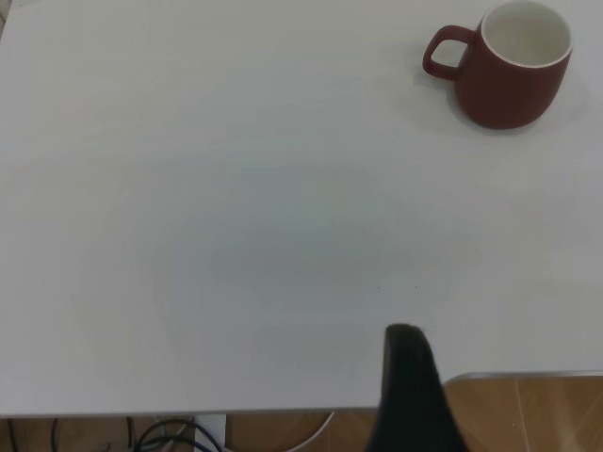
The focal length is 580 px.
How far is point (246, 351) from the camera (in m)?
0.482
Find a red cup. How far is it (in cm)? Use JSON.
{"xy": [507, 77], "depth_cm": 49.9}
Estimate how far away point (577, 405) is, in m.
1.314
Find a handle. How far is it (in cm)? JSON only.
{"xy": [450, 32], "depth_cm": 53.3}
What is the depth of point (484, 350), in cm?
47.7
